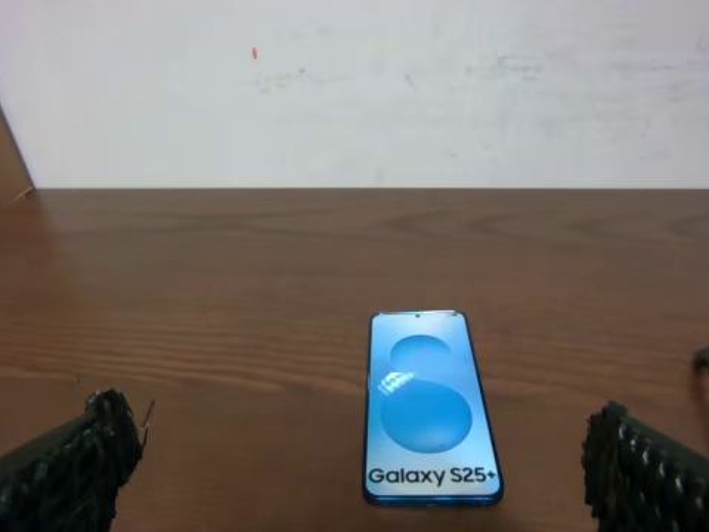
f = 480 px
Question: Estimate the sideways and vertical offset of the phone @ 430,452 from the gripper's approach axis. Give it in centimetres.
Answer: 4 to the right; 14 down

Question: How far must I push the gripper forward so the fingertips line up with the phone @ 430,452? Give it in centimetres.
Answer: 12

